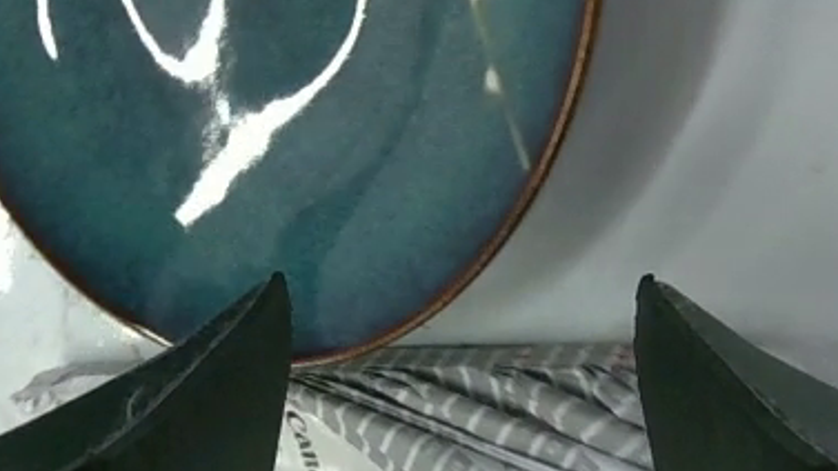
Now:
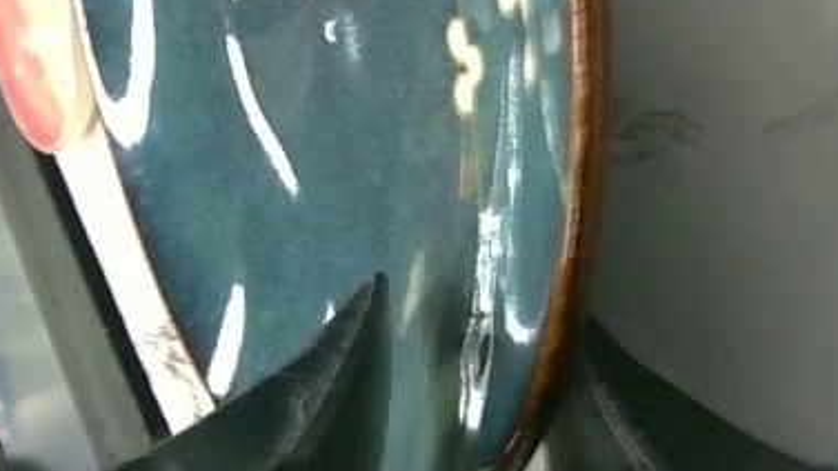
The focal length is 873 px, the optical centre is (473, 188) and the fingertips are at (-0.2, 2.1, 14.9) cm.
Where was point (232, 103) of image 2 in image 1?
[138, 81]
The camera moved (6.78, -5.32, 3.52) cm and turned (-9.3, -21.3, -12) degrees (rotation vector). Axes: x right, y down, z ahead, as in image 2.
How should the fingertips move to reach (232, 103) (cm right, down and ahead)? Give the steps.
Same point in image 1: (138, 81)
Lens distortion: small
Corrected for the turn = (138, 81) rotated by (9.3, 21.3, 12) degrees = (513, -89)
Shift in x = 513 − 232 = 281 px
Pixels from centre = 513 − 473 = 40 px
Depth = (focal length × move right − pixels from centre × move ahead) / shift = (873 × 6.78 − 40 × 3.52) / 281 = (5918.94 − 140.8) / 281 = 5778.14 / 281 = 20.6 cm
Right of the camera = (x − centre x) × depth / focal length = (232 − 473) × 20.6 / 873 = -5.7 cm
Down from the camera = (y − centre y) × depth / focal length = (103 − 188) × 20.6 / 873 = -2.0 cm
Offset = (right, down, depth) − fingertips = (-5.7, -2.0, 20.6) − (-0.2, 2.1, 14.9) = (-5.5, -4.1, 5.7) cm
Between the fingers? no
